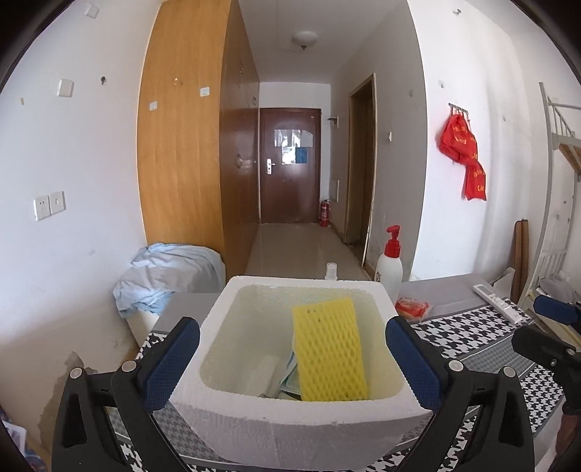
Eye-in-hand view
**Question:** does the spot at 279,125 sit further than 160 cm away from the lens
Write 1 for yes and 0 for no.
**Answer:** 1

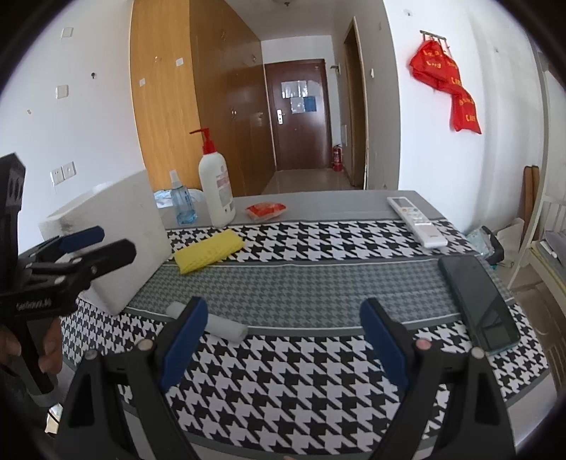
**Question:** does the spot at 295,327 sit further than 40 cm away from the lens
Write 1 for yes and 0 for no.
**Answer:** 0

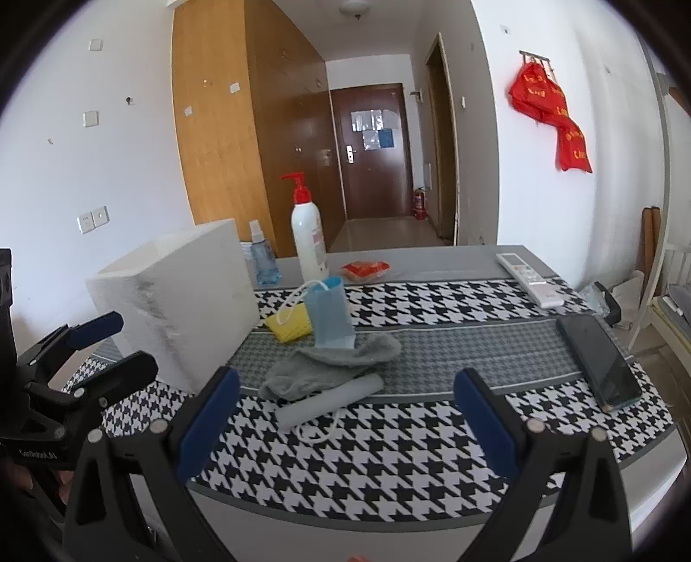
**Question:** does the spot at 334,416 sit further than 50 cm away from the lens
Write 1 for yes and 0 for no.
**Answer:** 0

